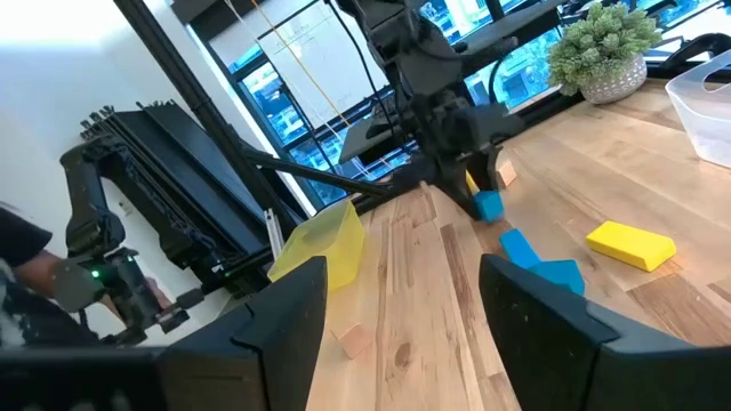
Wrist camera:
(1) I need to center on the plain block at column 631, row 244. Shift left or right?
Solution: right
(2) How far forward, along the gripper's axis, is the plain block at column 631, row 244 from the tips of the jaws? In millimeters, please. No need to be exact. Spell it out.
Solution: one hundred eighty-two millimetres
